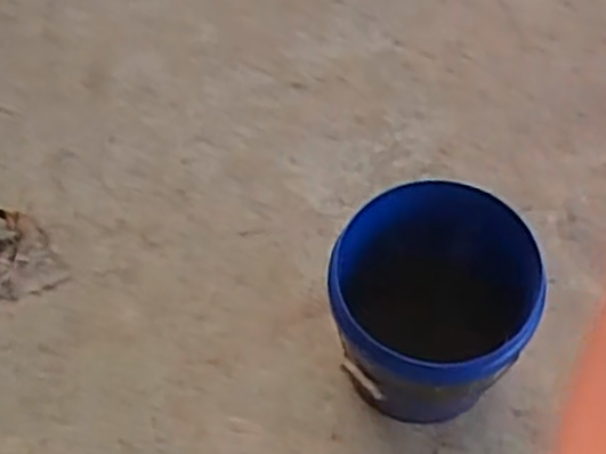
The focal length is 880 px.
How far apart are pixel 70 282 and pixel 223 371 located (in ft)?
1.04

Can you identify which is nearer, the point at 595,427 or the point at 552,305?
the point at 595,427

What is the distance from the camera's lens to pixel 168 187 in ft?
5.15

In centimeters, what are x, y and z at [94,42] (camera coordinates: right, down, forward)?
(-40.1, -35.3, 172.0)

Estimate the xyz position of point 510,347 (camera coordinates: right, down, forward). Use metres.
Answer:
(0.263, 0.152, 1.106)

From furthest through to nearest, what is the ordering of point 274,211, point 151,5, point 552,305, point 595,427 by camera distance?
point 151,5
point 274,211
point 552,305
point 595,427

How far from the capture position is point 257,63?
1.64 m

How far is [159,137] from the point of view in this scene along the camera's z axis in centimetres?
159.7

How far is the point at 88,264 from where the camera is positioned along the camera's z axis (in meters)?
1.53

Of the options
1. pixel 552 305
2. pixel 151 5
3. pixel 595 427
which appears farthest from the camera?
pixel 151 5

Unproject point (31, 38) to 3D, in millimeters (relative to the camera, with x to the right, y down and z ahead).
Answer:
(-529, -367, 1747)

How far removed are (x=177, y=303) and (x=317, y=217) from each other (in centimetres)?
27.8

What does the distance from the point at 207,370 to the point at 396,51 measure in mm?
666

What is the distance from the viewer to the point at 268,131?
1586 mm

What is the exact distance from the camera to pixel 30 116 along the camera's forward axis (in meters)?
1.70

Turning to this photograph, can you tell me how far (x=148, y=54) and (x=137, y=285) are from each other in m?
0.46

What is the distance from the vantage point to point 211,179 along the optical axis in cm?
155.9

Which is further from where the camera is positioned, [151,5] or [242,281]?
[151,5]

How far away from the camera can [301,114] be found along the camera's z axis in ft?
5.23

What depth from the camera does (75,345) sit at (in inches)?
57.27

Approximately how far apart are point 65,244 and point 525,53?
867 millimetres

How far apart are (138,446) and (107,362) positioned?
0.16m

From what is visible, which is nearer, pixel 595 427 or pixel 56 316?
pixel 595 427
